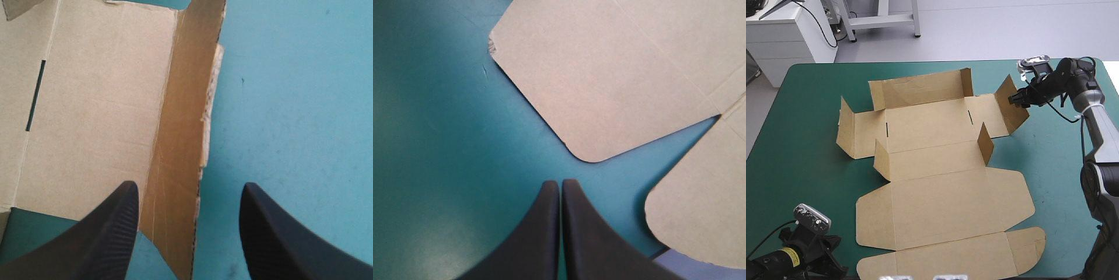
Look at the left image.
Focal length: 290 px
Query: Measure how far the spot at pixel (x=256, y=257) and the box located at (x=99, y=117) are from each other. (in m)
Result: About 0.176 m.
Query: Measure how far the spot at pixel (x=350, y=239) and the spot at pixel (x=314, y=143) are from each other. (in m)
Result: About 0.074 m.
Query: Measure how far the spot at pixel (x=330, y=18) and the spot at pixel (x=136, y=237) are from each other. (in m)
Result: About 0.233 m.
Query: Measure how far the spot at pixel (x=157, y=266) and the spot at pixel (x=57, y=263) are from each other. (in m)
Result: About 0.174 m.
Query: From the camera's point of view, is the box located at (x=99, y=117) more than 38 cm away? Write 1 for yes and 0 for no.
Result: 0
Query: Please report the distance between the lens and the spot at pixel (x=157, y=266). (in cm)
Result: 22.1 cm from the camera.
